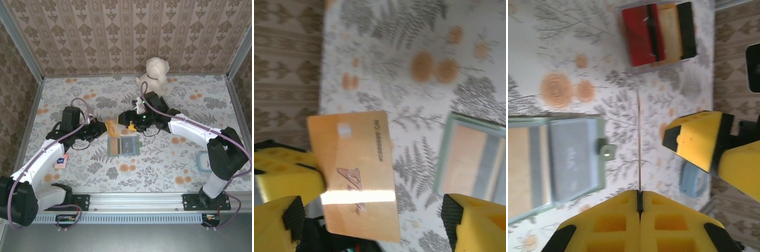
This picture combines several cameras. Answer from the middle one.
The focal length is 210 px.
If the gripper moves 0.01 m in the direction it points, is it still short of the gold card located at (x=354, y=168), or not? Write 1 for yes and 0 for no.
1
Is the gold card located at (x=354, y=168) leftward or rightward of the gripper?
left
